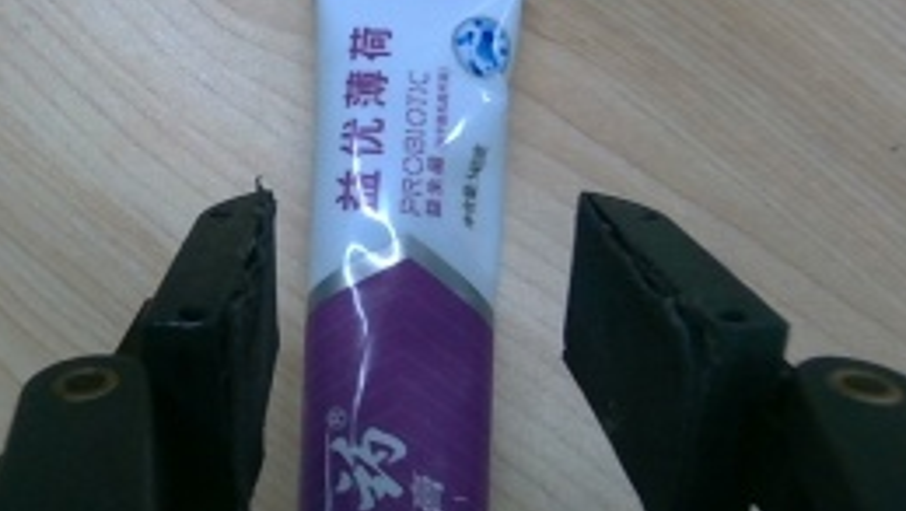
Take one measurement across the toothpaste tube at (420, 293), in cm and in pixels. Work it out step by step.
True size ≈ 3.5 cm
Edge pixels: (310, 291), (496, 296)
Size in pixels = √((496 − 310)² + (296 − 291)²) = 186 px
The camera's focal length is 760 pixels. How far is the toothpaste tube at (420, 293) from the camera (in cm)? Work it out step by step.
Distance = focal length × true size ÷ size in pixels = 760 × 3.5 ÷ 186 = 14.3 cm
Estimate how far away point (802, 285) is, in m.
0.157
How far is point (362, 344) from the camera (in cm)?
13.3
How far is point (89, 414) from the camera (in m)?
0.064
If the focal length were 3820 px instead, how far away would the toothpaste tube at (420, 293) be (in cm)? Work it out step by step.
Distance = focal length × true size ÷ size in pixels = 3820 × 3.5 ÷ 186 = 71.9 cm
